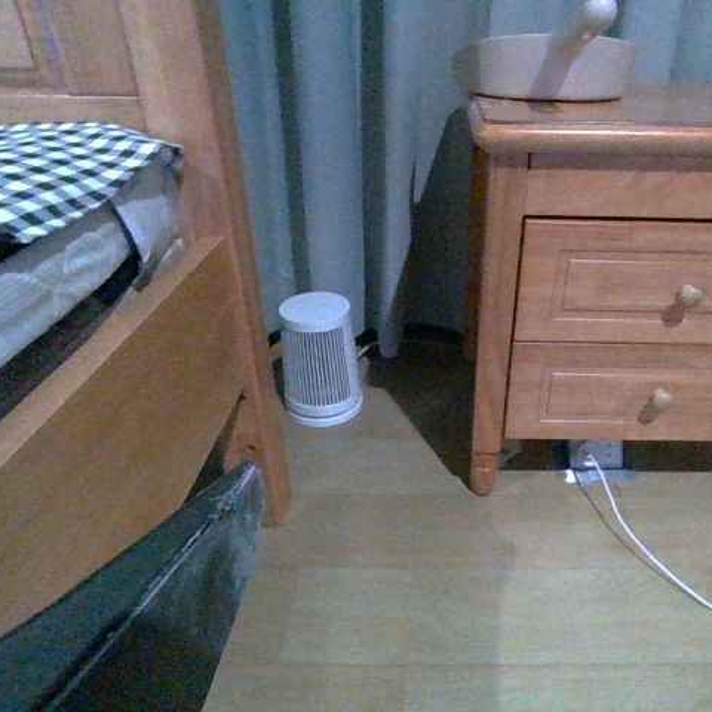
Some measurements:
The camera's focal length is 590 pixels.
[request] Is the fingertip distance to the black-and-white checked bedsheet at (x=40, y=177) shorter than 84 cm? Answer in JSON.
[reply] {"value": true}
